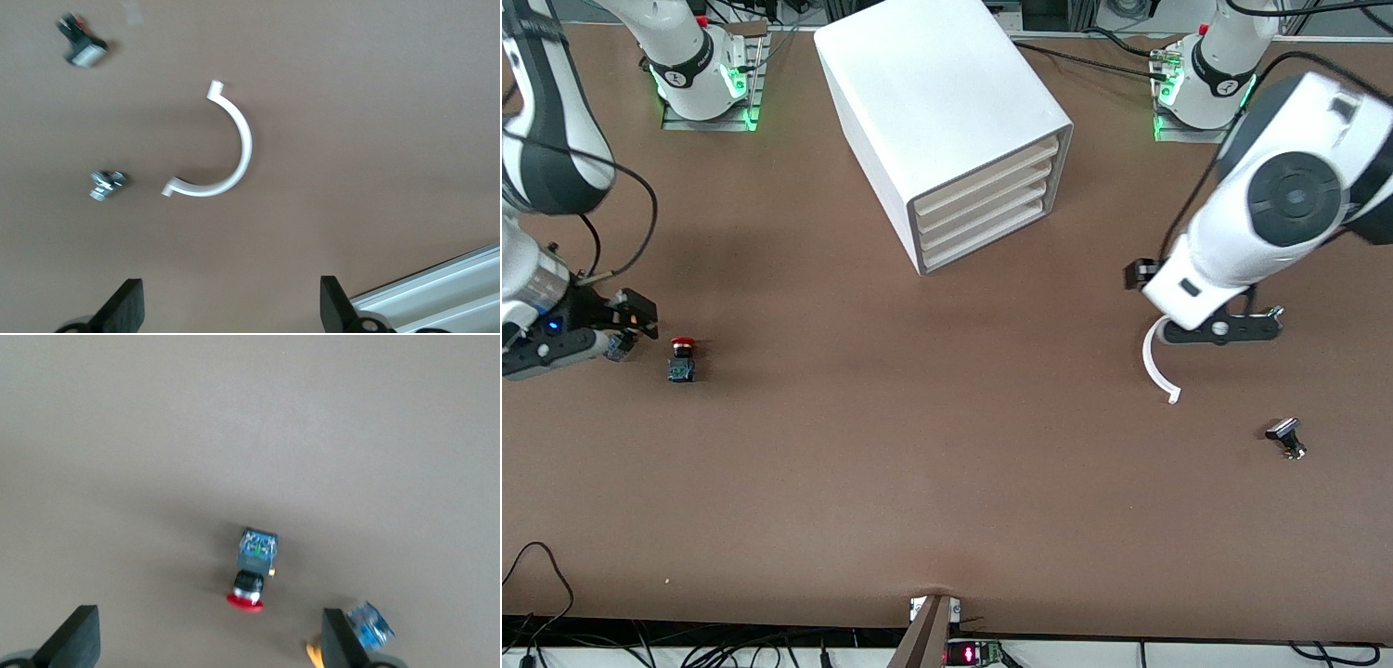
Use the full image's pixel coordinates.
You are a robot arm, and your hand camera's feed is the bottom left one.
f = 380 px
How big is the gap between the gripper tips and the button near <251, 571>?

203 millimeters

